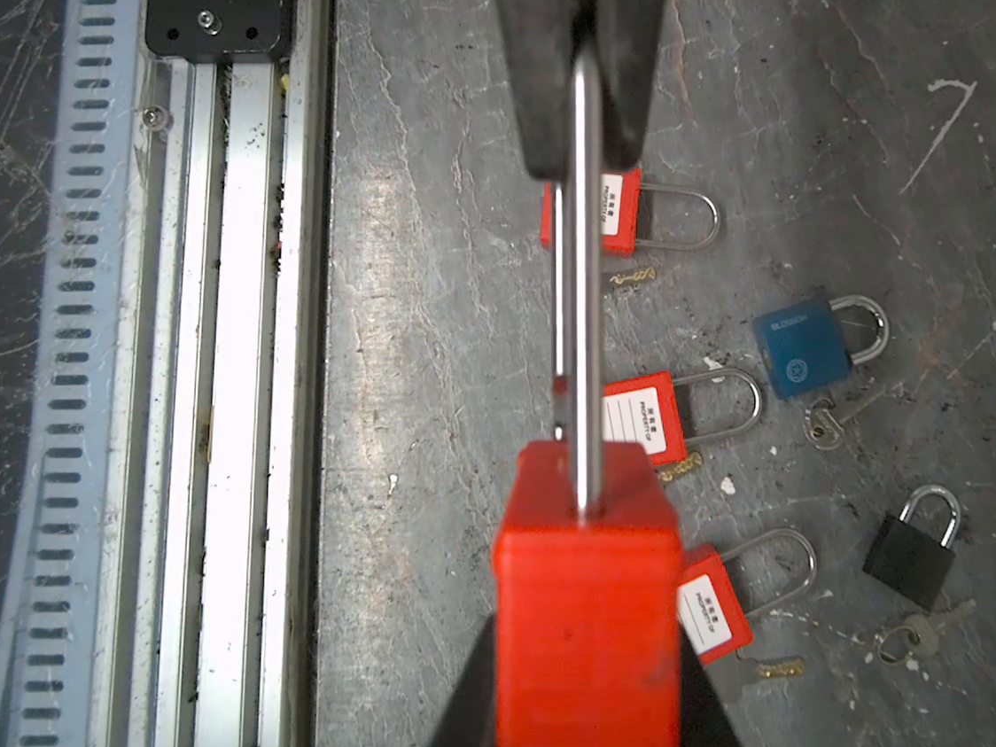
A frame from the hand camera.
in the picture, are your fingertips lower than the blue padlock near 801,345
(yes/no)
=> Yes.
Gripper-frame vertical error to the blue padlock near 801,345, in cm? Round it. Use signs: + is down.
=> 6
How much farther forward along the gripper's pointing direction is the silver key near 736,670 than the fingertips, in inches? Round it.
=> 4
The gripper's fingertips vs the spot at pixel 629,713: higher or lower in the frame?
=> Higher.
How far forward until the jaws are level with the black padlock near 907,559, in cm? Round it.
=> 13
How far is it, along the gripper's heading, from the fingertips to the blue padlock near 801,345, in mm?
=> 180
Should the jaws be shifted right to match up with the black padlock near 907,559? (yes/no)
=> Yes.
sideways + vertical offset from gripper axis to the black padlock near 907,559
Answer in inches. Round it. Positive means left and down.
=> [-6, 5]
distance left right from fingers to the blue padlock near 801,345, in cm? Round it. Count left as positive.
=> -10
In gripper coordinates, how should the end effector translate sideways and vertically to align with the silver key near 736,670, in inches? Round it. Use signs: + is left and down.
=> [-3, 7]
